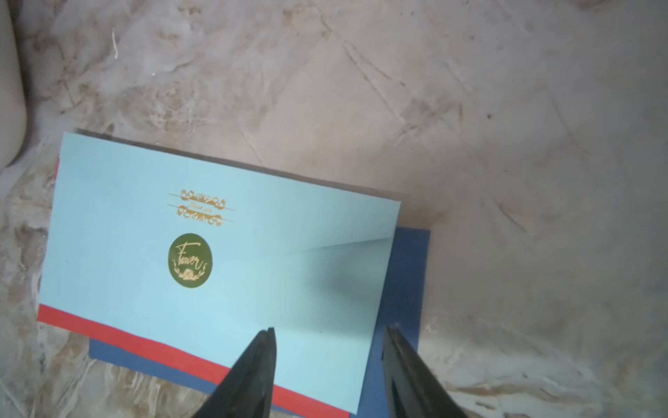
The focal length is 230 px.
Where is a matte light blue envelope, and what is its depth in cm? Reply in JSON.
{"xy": [252, 289], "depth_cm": 13.5}
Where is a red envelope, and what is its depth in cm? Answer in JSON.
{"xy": [106, 331], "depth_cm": 15.3}
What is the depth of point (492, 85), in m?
0.11
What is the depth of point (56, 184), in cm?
15.6
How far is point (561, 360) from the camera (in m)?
0.11
